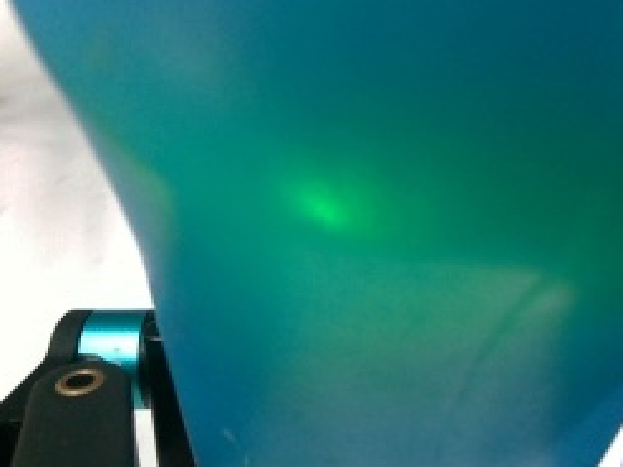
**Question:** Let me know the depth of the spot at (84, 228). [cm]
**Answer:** 30.2 cm.

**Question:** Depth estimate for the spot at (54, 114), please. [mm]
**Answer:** 376 mm.

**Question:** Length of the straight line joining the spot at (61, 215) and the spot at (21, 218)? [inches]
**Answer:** 0.9 in.

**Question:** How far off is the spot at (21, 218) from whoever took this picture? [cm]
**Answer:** 30.8 cm.

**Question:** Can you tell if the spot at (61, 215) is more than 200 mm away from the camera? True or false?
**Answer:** True.

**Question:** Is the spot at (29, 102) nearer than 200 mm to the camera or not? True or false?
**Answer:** False.

